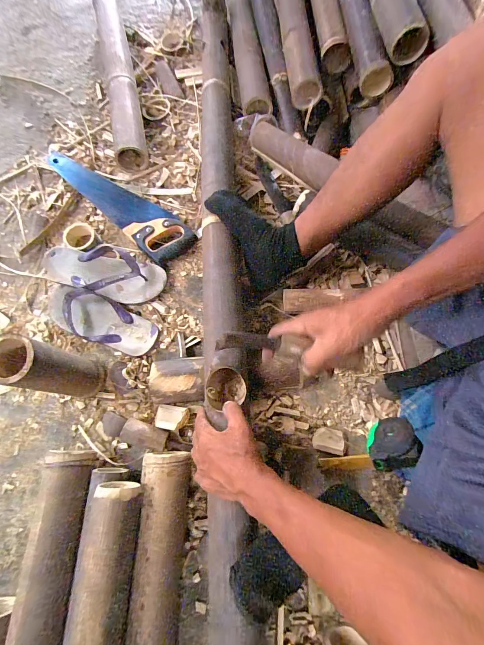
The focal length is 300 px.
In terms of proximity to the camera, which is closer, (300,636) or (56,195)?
(300,636)

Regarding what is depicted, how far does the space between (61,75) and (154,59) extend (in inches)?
10.70

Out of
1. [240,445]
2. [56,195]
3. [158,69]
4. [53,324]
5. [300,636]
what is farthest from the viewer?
[158,69]

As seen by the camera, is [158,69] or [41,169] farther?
[158,69]

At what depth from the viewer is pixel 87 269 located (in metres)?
0.63

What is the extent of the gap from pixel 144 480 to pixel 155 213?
22.02 inches

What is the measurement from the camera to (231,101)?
2.456 feet

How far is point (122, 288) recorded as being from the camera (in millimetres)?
634

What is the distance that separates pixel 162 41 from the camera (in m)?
0.88

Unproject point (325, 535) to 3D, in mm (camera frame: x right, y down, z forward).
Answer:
(78, 201, 284)

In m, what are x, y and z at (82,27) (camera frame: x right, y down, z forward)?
(-0.480, -0.883, 0.904)

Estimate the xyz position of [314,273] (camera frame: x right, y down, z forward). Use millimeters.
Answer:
(156, -106, 649)

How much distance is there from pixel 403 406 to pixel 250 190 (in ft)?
1.80

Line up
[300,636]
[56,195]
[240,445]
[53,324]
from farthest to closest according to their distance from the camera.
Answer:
[56,195] → [53,324] → [300,636] → [240,445]

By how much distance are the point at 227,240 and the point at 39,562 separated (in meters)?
0.60

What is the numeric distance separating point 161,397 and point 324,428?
0.30 metres

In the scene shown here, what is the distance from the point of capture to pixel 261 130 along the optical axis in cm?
68.6

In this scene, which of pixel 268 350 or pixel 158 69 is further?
pixel 158 69

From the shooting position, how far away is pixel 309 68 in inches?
28.19

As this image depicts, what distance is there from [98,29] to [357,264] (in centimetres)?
100.5

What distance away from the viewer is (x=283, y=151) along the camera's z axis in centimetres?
64.1

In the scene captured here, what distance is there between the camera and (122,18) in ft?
2.99

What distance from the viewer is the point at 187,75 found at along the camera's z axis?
84.5cm
